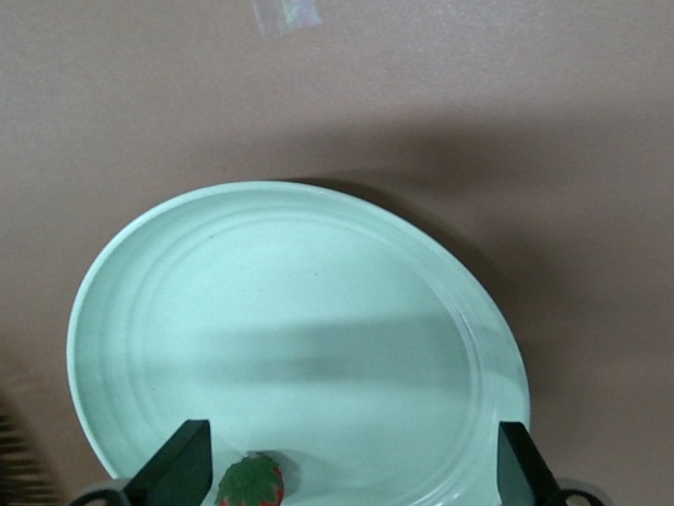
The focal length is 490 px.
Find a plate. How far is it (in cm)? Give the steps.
Pixel: (295, 317)
Opposite edges: (66, 362), (523, 362)
Apparent size = 523 - 66 = 457 px
True size: about 18.9 cm
Depth = focal length * true size / apparent size = 490 * 18.9 / 457 = 20.3 cm
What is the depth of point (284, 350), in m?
0.218
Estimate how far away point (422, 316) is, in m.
0.203
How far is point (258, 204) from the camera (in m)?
0.190
